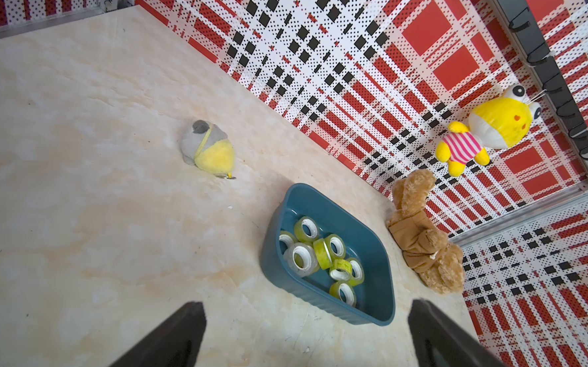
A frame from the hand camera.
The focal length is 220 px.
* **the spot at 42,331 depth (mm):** 190
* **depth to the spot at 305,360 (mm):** 299
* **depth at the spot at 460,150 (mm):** 524
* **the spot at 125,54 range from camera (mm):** 390
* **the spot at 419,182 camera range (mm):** 554
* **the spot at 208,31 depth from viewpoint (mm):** 526
